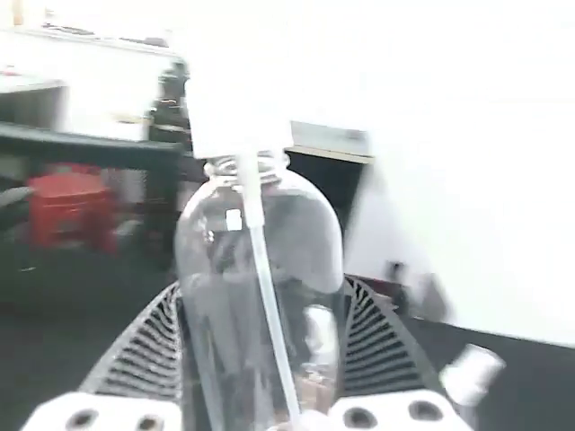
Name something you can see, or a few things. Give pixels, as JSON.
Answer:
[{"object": "bottle", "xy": [257, 297]}]

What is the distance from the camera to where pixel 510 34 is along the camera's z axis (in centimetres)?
110.2

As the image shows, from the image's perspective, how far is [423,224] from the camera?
149.3 centimetres

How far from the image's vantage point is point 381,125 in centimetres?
186.1

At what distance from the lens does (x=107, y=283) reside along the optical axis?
1.698 feet

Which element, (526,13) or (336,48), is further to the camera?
(336,48)

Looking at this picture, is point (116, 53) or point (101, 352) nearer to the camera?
point (101, 352)

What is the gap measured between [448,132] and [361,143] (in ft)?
1.70

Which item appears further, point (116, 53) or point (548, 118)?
point (116, 53)

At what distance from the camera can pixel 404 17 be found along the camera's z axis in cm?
167.2

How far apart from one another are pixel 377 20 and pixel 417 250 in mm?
1049

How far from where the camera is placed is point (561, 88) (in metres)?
0.90

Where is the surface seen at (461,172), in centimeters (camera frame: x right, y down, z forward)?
(55.9, -12.1, 127.8)

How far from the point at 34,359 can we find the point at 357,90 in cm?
185.9

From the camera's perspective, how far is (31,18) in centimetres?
208.0

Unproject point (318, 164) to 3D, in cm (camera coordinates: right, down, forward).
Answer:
(15.9, -20.5, 178.8)

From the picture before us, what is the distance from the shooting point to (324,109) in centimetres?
218.6

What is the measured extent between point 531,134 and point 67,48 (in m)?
2.16
